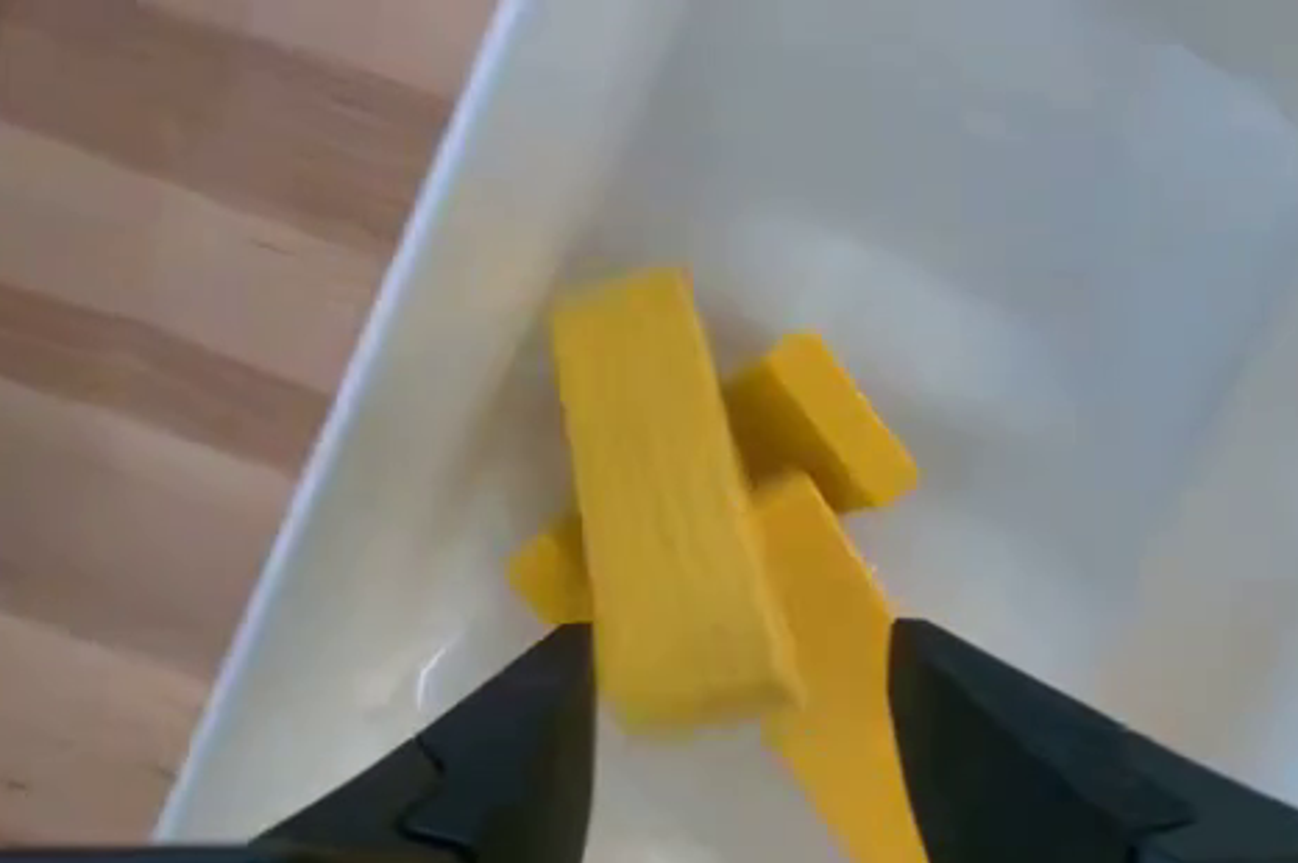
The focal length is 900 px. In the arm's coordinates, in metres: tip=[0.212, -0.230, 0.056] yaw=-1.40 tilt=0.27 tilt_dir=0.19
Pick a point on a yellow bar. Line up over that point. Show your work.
Yellow bar: at (664, 558)
Going straight down, the gripper lands at: (751, 654)
Gap right in the picture: about -0.010 m
Gap up in the picture: about 0.011 m
Picture right, in the arm's axes = (cos(yaw), sin(yaw)) = (cos(-1.40), sin(-1.40)) = (0.170, -0.985)
Picture up, in the arm's axes = (-sin(yaw), cos(yaw)) = (0.985, 0.170)
Move = gap right * picture right + gap up * picture up = -0.010 * (0.170, -0.985) + 0.011 * (0.985, 0.170) = (0.009, 0.012) m
New position = tip + move = (0.212, -0.230) + (0.009, 0.012) = (0.221, -0.218) m
Distance to move = sqrt(0.009^2 + 0.012^2) = 0.015 m
Already lined up (within 0.02 m)? 0.015 < 0.02, so yes
